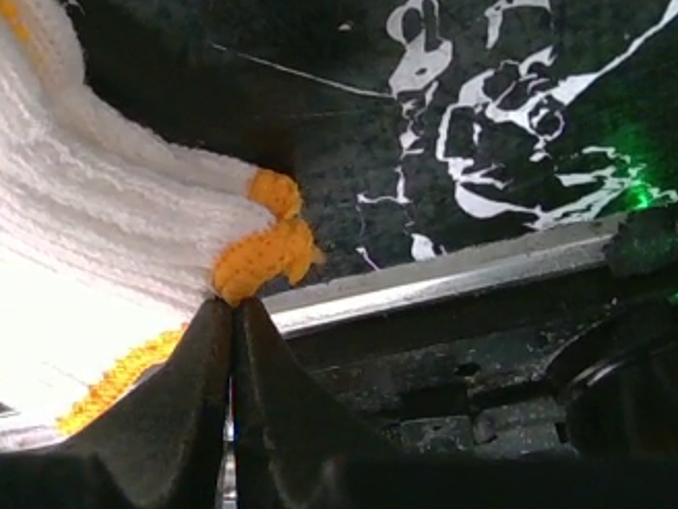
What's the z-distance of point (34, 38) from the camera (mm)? I'd say 109 millimeters.
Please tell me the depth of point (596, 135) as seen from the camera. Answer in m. Depth: 0.153 meters.
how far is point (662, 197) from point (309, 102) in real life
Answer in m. 0.078 meters or so.
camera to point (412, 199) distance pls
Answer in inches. About 6.3 inches.
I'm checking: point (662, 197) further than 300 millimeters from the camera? Nope
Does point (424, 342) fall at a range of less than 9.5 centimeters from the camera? Nope
